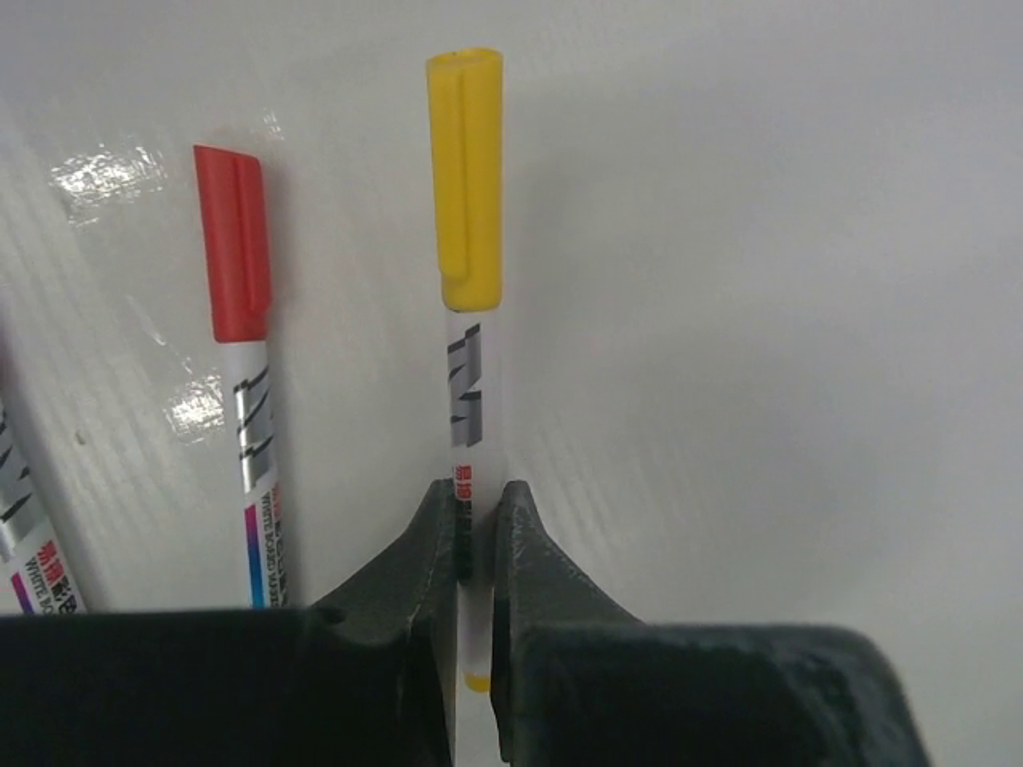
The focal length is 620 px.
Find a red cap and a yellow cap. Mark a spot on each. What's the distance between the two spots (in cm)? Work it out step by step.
Red cap: at (232, 203), depth ~ 12.7 cm
Yellow cap: at (464, 79), depth ~ 9.3 cm
Difference across the image ~ 5.1 cm
Depth difference = 12.7 - 9.3 = 3.4 cm
Total distance = sqrt(difference across the image**2 + depth difference**2) = sqrt(5.1**2 + 3.4**2) = 6.1 cm
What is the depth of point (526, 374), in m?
0.154
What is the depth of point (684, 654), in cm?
3.4
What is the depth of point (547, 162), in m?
0.149
